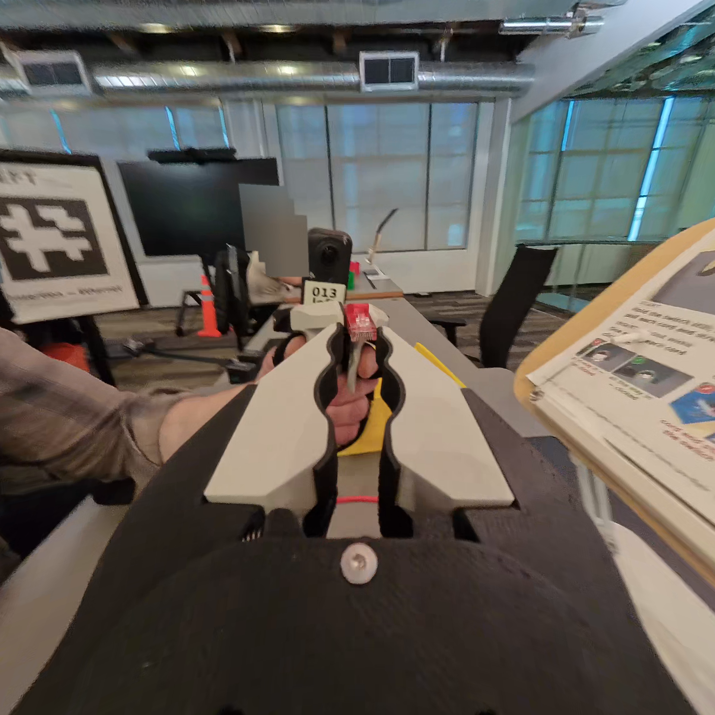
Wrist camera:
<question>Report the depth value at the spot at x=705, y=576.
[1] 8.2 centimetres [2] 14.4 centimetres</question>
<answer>[2] 14.4 centimetres</answer>
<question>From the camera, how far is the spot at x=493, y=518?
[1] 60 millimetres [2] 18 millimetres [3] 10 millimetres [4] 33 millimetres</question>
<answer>[1] 60 millimetres</answer>
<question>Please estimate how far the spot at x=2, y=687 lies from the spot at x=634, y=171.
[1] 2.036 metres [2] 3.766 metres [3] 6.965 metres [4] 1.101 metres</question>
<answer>[3] 6.965 metres</answer>
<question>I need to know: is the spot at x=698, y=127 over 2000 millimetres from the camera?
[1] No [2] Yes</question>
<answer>[2] Yes</answer>
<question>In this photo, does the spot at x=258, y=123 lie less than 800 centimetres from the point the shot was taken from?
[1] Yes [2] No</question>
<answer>[1] Yes</answer>
